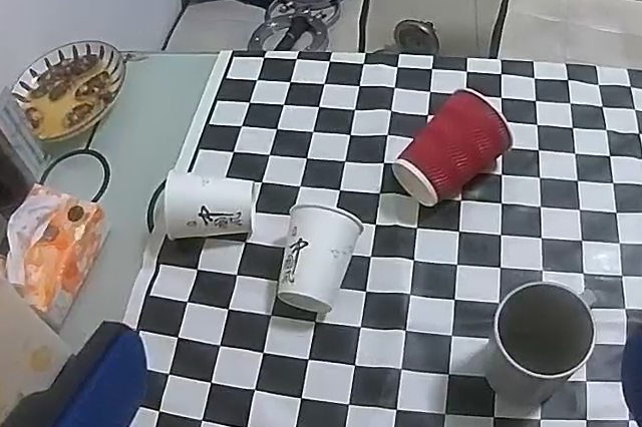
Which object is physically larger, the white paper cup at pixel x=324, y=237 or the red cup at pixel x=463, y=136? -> The red cup
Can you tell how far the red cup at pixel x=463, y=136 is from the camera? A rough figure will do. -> ~632 mm
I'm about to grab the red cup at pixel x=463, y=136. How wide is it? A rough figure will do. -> ~78 mm
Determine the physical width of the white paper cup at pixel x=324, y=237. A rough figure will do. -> ~61 mm
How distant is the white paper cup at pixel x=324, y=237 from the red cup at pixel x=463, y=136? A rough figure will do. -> ~178 mm
